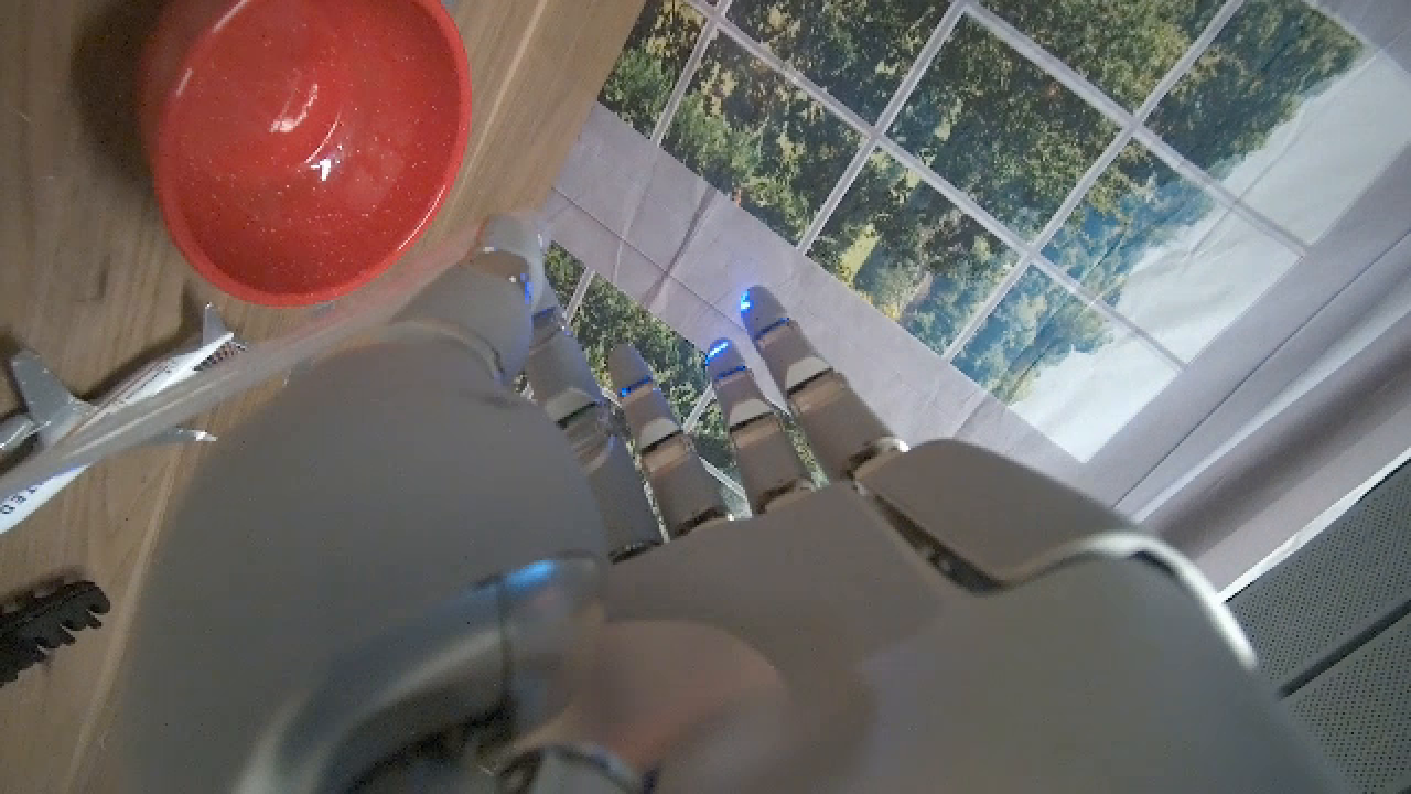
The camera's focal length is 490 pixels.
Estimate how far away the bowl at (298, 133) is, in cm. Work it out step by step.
Actual span: about 15.4 cm
Edge pixels: (146, 154), (461, 154)
Span in the image = 461 - 146 = 315 px
Distance = focal length * actual span / span in the image = 490 * 15.4 / 315 = 24.0 cm
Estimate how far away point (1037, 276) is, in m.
0.514
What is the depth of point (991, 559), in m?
0.061
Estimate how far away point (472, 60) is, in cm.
34.9
